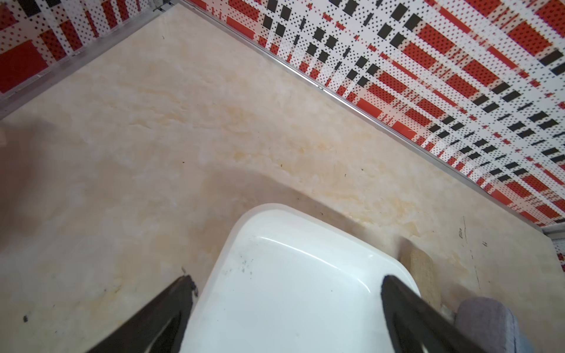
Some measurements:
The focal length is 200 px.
Taking point 354,148 as the reference, point 325,81 is farther away by 7.8 cm.
Measured from the camera, the farther of point 269,176 and point 114,322 is point 269,176.
Between point 319,281 and point 490,250, the one more in the foreground is point 319,281.
Measured point to point, point 494,311 and point 354,148 are 30.4 cm apart.
The camera depth at point 494,311 is 26.7 cm.
